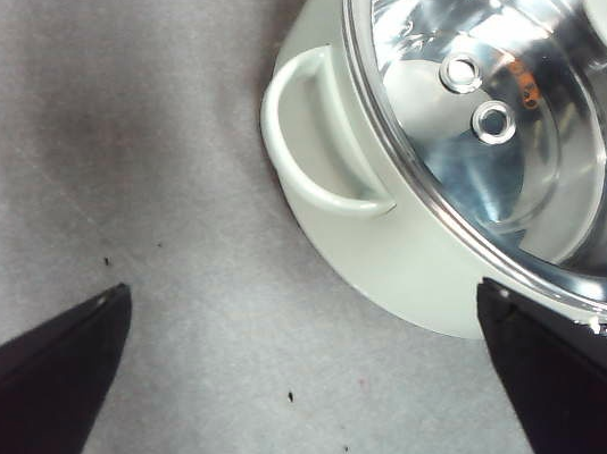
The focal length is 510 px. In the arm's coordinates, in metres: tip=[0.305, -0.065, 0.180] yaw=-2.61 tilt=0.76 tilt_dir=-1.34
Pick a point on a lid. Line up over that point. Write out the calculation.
Lid: pixel (501, 103)
Going straight down, the gripper lands at: (222, 346)
Offset right in the picture ≈ 0.180 m
Offset up in the picture ≈ 0.164 m
Picture right, in the arm's axes = (cos(yaw), sin(yaw)) = (cos(-2.61), sin(-2.61)) = (-0.862, -0.507)
Picture up, in the arm's axes = (-sin(yaw), cos(yaw)) = (0.507, -0.862)
Move = offset right × picture right + offset up × picture up = 0.180 × (-0.862, -0.507) + 0.164 × (0.507, -0.862) = (-0.072, -0.233) m
New position = tip + move = (0.305, -0.065) + (-0.072, -0.233) = (0.233, -0.298) m
Length of the move = √((-0.072)² + (-0.233)²) = 0.244 m
Lined up to begin with (within 0.02 m)? 0.244 ≥ 0.02, so no
